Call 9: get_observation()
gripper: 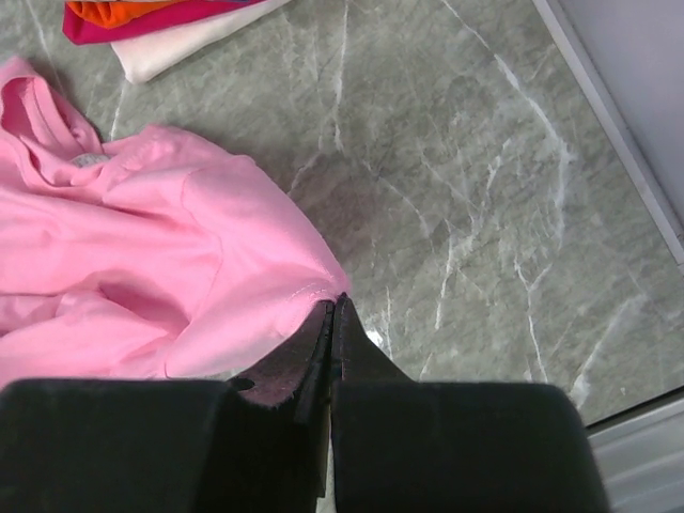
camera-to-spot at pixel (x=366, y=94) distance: 35 cm
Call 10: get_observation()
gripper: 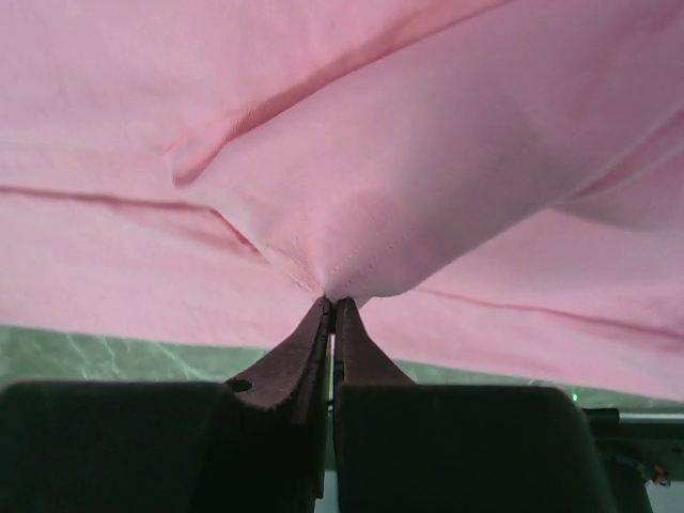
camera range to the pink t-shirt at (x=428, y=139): 13 cm
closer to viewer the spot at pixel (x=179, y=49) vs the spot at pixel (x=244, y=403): The spot at pixel (x=244, y=403)
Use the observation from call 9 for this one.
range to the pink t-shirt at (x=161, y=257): 36 cm
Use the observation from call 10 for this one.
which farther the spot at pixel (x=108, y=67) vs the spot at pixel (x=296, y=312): The spot at pixel (x=296, y=312)
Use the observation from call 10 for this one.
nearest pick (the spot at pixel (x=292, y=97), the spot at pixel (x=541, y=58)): The spot at pixel (x=541, y=58)
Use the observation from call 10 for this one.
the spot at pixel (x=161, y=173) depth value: 17 cm
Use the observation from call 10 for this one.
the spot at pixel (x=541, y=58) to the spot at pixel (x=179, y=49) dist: 11 cm
